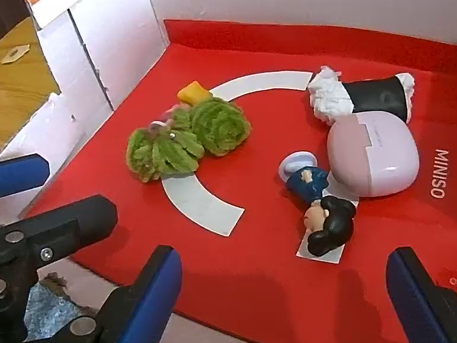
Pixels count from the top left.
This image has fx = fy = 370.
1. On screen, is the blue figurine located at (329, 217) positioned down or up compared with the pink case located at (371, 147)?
down
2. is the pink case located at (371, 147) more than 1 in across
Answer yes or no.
yes
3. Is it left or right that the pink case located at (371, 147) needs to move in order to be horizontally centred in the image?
left
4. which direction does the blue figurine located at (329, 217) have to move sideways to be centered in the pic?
left
